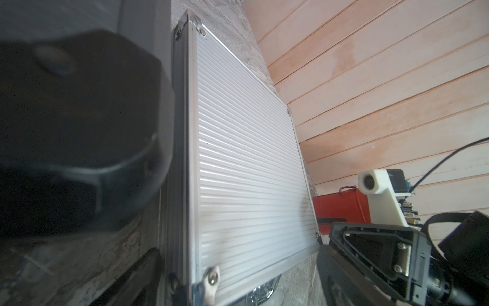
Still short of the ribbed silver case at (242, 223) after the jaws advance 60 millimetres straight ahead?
No.

